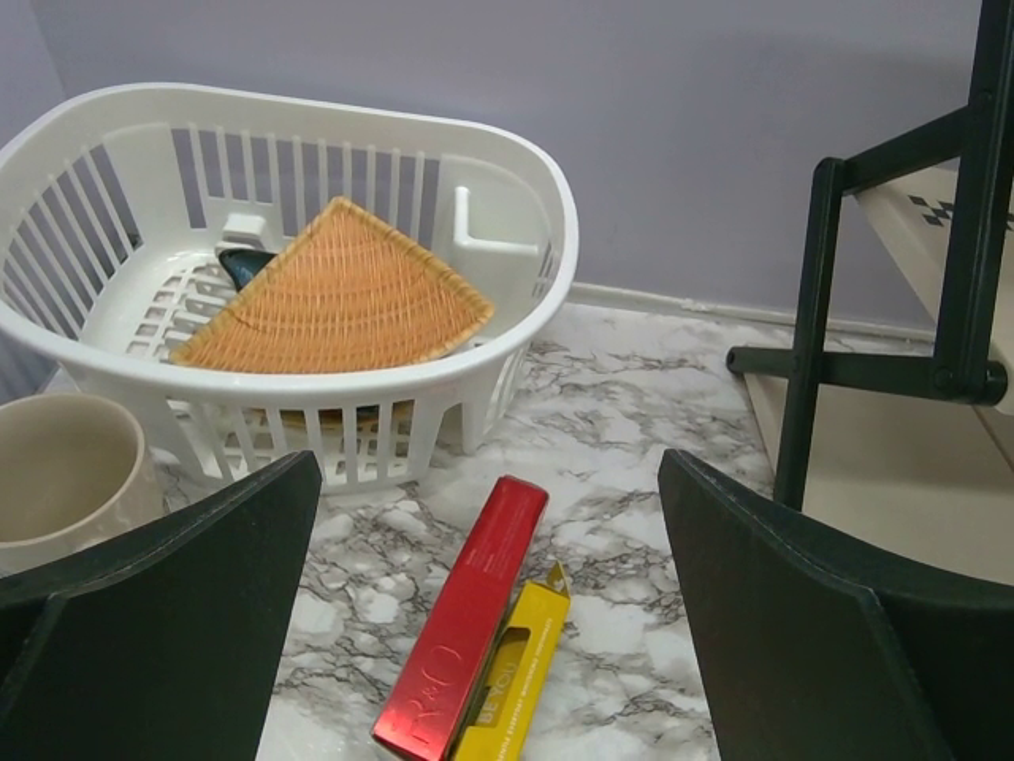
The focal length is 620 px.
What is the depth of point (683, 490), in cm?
13.3
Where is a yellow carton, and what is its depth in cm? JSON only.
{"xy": [495, 738], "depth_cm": 34.5}
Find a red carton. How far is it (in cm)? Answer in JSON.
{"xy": [420, 720], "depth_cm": 33.7}
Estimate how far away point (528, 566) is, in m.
0.46
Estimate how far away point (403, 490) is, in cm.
48.3
